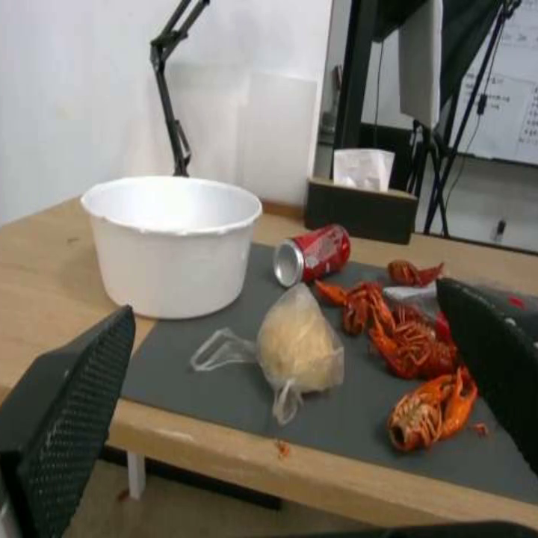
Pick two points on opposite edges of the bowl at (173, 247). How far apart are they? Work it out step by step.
Physical span: about 18.5 cm
Opposite edges: (96, 247), (249, 247)
Span in the image = 249 - 96 = 153 px
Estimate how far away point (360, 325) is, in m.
0.44
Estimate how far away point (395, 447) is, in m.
0.31
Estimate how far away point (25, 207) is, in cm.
106.3
